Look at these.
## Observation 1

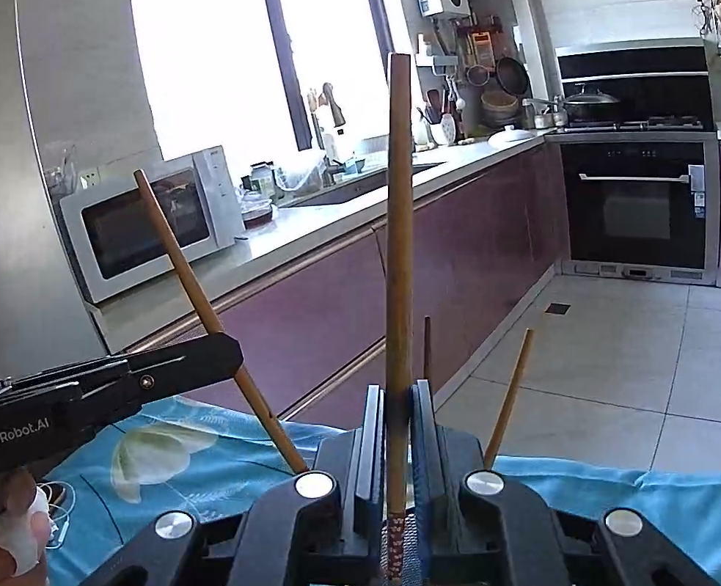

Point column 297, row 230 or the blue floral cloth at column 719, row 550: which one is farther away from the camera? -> Point column 297, row 230
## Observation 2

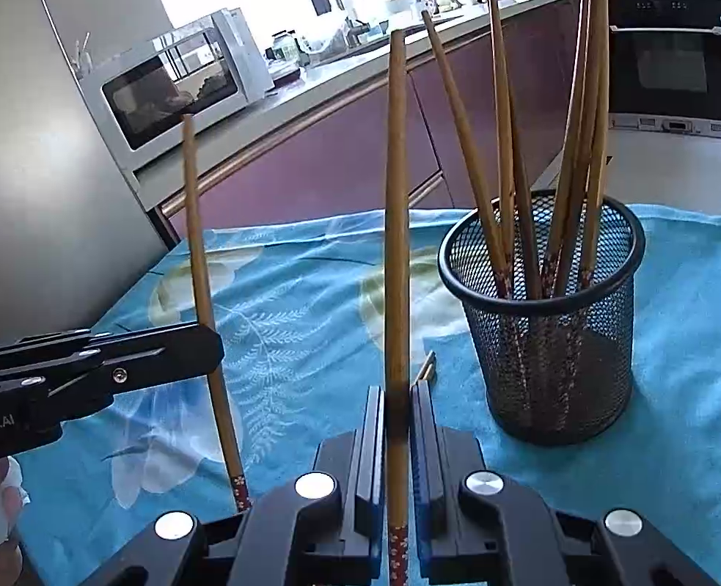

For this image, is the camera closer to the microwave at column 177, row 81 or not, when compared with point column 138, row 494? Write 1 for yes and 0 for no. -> 0
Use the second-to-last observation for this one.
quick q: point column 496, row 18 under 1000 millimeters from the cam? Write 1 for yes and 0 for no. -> 0
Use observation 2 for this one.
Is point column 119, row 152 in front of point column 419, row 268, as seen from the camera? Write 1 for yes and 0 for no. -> 0
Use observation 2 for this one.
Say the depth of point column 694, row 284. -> 236 millimeters
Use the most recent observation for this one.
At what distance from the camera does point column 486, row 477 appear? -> 80 millimeters
